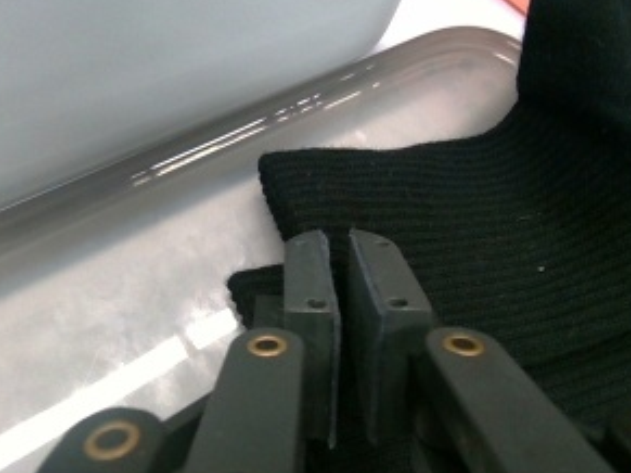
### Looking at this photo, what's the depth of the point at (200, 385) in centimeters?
11.0 cm

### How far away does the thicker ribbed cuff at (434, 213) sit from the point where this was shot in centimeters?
12.4 cm

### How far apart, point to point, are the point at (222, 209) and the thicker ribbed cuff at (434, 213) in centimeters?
5.9 cm

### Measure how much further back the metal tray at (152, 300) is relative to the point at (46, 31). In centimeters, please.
3.1 cm

